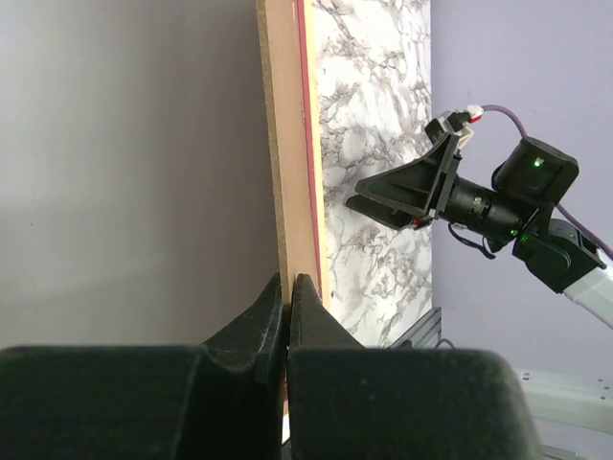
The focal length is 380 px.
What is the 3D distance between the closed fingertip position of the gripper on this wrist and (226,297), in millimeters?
196

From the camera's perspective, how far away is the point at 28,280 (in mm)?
205

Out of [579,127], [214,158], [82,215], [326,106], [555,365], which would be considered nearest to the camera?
[82,215]

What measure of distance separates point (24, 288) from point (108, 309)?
0.050 m

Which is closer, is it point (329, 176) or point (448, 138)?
point (448, 138)

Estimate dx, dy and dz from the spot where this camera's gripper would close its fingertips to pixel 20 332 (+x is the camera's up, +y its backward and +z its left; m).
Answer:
(-0.034, -0.053, 0.151)

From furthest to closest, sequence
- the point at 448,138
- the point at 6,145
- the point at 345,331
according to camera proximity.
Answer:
the point at 448,138 > the point at 6,145 > the point at 345,331

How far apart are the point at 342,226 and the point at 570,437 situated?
0.673 meters

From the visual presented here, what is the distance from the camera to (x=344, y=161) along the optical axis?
1.649 ft

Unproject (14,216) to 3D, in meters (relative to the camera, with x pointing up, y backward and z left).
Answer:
(0.010, -0.198, 0.158)

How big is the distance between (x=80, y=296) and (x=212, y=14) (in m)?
0.240

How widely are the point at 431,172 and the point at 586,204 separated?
0.489 metres

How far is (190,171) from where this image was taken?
293mm

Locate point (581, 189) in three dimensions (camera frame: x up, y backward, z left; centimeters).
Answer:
(8.8, -71.7, -52.5)

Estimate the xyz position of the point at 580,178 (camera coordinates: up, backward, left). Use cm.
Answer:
(10.8, -71.6, -52.3)

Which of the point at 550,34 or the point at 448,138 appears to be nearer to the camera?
the point at 448,138

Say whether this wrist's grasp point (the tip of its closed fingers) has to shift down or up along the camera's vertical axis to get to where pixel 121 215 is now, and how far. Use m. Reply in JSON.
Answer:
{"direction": "up", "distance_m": 0.032}

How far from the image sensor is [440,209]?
424 mm

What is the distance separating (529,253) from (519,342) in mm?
477

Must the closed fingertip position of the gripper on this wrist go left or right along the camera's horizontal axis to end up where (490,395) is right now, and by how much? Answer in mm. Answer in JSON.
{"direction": "right", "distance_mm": 22}

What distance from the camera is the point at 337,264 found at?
495 mm

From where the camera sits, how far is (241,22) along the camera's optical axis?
1.100 feet

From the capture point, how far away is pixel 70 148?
22.0 cm

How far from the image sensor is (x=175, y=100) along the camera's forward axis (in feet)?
0.920

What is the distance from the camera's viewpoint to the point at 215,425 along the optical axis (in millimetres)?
43

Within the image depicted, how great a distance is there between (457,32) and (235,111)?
70.3 centimetres

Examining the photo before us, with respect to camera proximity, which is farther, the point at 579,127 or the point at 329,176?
the point at 579,127
